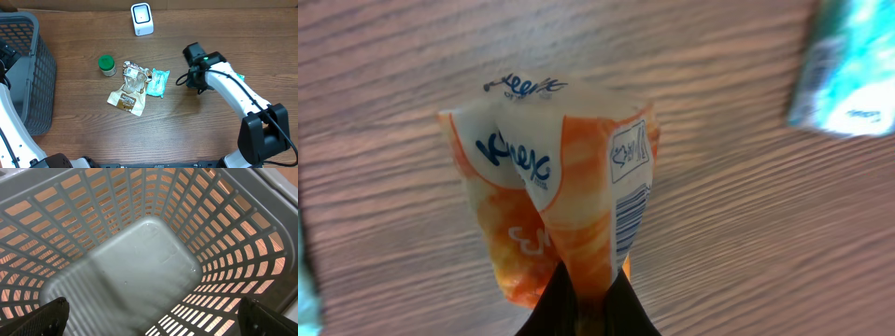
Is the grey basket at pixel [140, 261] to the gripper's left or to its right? Left
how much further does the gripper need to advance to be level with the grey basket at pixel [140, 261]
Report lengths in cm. 27.0cm
